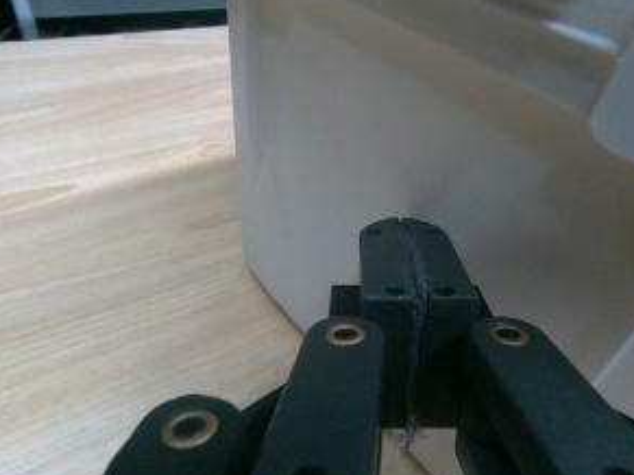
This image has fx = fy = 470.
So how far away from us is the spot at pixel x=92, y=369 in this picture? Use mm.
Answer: Around 162 millimeters.
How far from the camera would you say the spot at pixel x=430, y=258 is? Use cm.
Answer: 9 centimeters, roughly.
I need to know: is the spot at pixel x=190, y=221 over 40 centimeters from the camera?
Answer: No
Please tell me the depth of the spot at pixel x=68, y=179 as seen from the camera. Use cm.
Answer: Approximately 24 centimeters.
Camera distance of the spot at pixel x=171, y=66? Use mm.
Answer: 357 millimeters or so.
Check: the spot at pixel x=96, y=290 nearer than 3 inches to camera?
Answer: No
